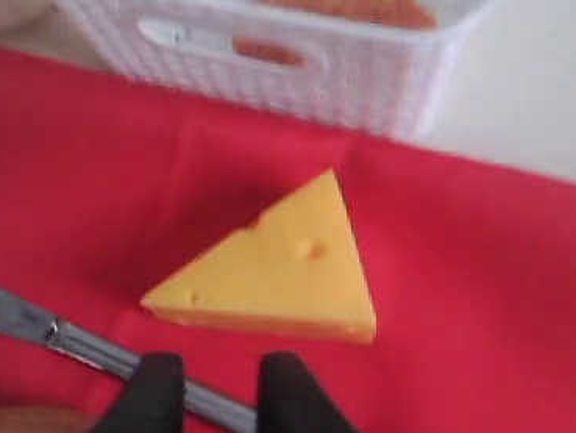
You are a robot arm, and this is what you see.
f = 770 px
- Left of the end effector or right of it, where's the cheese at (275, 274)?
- right
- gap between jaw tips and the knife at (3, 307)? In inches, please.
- 6.7 in
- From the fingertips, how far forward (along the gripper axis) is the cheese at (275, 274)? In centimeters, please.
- 10.4 cm
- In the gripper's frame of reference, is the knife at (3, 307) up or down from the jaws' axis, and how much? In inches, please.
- down: 2.3 in
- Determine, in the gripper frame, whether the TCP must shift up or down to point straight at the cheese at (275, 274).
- down
